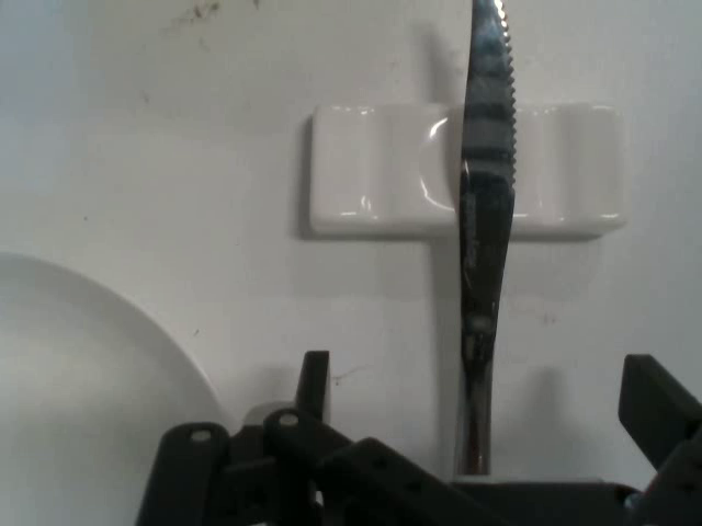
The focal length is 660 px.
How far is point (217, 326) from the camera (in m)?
0.233
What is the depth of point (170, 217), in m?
0.234
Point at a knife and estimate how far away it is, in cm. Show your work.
Position in the image: (483, 252)
Edges: (460, 236), (509, 238)
Apparent size = sqrt((509 - 460)^2 + (238 - 236)^2) = 49 px
True size: about 1.7 cm
Depth = focal length * true size / apparent size = 660 * 1.7 / 49 = 22.9 cm
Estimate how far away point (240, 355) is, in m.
0.233
